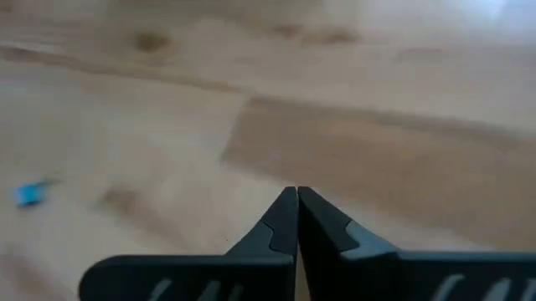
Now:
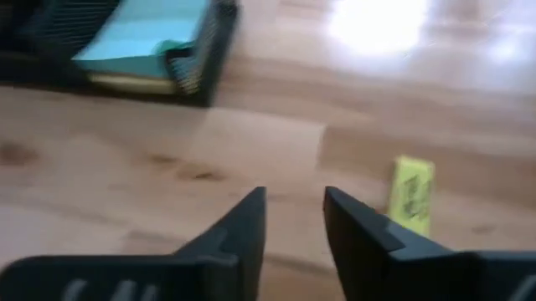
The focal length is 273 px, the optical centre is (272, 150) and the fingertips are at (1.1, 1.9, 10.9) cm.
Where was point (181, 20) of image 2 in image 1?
out of view
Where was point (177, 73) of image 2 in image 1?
out of view
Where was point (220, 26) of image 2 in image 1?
out of view
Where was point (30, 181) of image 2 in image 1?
[162, 62]
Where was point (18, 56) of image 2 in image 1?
out of view
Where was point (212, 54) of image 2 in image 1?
out of view
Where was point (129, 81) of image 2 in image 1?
out of view
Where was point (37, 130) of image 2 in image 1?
[166, 18]
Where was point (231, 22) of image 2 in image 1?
out of view
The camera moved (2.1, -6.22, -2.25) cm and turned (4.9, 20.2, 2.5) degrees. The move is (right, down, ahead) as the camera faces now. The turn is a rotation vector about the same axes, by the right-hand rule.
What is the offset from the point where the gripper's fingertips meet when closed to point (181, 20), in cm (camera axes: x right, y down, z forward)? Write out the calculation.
In image 1: out of view, so can't triangulate
Estimated depth ≈ 19.6 cm
Right of the camera ≈ -6.6 cm
Down from the camera ≈ -9.5 cm
Offset = (right, down, depth) - fingertips = (-6.6, -9.5, 19.6) - (1.1, 1.9, 10.9) = (-7.7, -11.4, 8.7) cm
Between the fingers? no
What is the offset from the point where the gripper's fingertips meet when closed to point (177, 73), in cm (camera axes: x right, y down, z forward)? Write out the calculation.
In image 1: out of view, so can't triangulate
Estimated depth ≈ 17.5 cm
Right of the camera = (x - centre x) · depth / focal length = (177 - 272) · 17.5 / 273 = -6.1 cm
Down from the camera = (y - centre y) · depth / focal length = (73 - 150) · 17.5 / 273 = -4.9 cm
Offset = (right, down, depth) - fingertips = (-6.1, -4.9, 17.5) - (1.1, 1.9, 10.9) = (-7.2, -6.8, 6.6) cm
Between the fingers? no
